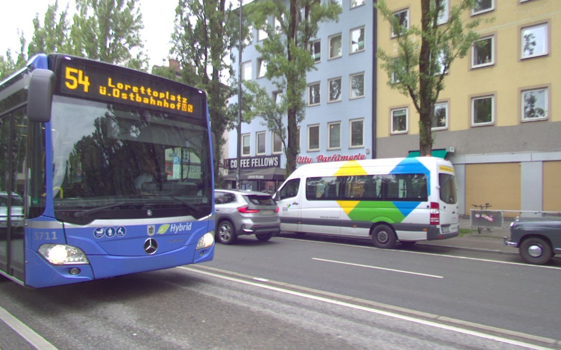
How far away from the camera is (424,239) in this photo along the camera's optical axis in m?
10.2

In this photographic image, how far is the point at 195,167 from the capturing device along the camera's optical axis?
6.23m

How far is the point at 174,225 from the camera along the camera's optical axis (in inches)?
214

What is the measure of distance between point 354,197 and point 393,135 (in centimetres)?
1261

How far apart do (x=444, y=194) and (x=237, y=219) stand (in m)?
5.68

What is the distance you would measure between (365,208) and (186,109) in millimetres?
6893

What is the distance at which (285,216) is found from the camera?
10725 mm

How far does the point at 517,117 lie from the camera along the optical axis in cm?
1878

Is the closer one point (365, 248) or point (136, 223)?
point (136, 223)

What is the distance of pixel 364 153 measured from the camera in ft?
79.2

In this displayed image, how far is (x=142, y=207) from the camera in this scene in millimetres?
5116

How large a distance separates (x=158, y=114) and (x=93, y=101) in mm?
886

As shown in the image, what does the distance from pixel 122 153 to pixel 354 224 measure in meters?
7.16

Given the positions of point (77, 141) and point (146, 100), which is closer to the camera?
point (146, 100)

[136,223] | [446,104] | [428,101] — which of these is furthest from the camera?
[446,104]

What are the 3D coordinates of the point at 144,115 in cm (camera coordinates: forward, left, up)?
(532, 191, 82)

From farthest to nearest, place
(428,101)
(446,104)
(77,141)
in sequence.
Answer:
(446,104) > (428,101) > (77,141)

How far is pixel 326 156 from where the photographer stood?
25.9m

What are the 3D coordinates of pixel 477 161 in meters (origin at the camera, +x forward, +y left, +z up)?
(19.76, -10.09, 0.68)

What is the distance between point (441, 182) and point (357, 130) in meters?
19.0

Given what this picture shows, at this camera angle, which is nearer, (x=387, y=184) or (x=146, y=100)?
(x=146, y=100)

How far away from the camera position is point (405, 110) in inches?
886

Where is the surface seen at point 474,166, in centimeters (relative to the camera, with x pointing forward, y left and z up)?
(1986, -1000, 41)
